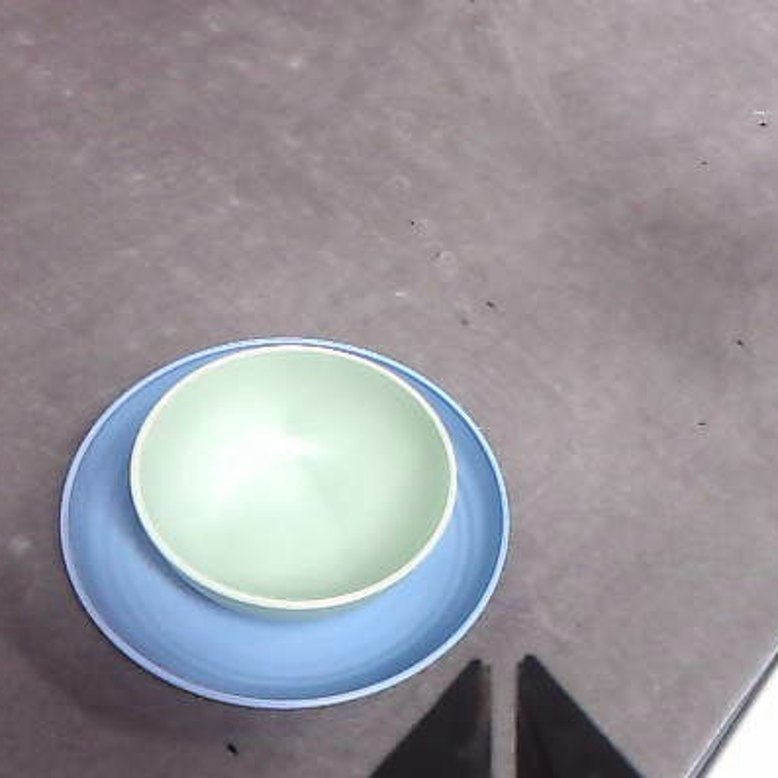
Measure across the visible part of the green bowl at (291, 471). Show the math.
Actual size ≈ 14.8 cm
Edges: (130, 485), (455, 470)
Size in pixels = √((455 - 130)² + (485 - 470)²) = 325 px
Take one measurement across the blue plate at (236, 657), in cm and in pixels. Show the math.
Actual size ≈ 20.3 cm
Edges: (61, 524), (508, 524)
Size in pixels = 508 - 61 = 447 px
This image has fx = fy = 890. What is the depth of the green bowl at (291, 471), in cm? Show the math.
Depth = focal length · actual size / size in pixels = 890 · 14.8 / 325 = 40.5 cm
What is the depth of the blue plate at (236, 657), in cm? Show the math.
Depth = focal length · actual size / size in pixels = 890 · 20.3 / 447 = 40.4 cm
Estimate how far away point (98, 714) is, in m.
0.37
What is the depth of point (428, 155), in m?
0.62
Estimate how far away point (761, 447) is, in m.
0.53
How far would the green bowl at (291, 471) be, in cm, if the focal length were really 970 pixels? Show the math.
Depth = focal length · actual size / size in pixels = 970 · 14.8 / 325 = 44.2 cm
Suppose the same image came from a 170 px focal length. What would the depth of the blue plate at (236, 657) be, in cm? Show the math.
Depth = focal length · actual size / size in pixels = 170 · 20.3 / 447 = 7.7 cm
